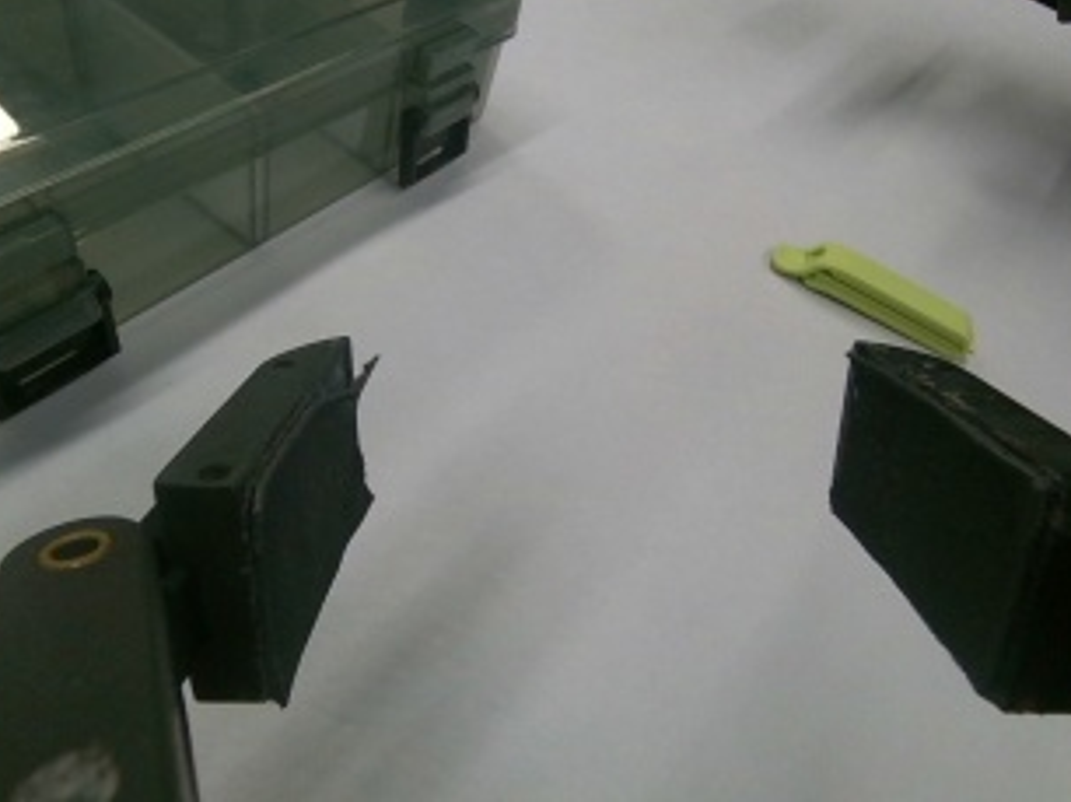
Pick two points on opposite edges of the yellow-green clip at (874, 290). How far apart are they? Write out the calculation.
Real span ≈ 6.3 cm
Edges: (783, 245), (971, 339)
Apparent span = √((971 - 783)² + (339 - 245)²) = 210 px
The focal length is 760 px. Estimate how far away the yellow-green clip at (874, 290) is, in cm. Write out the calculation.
Distance = focal length × real span / apparent span = 760 × 6.3 / 210 = 22.8 cm
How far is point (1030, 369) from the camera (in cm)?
24.7
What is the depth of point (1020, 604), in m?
0.072
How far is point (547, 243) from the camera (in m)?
0.225
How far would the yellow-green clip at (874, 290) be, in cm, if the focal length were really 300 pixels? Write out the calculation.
Distance = focal length × real span / apparent span = 300 × 6.3 / 210 = 9.0 cm
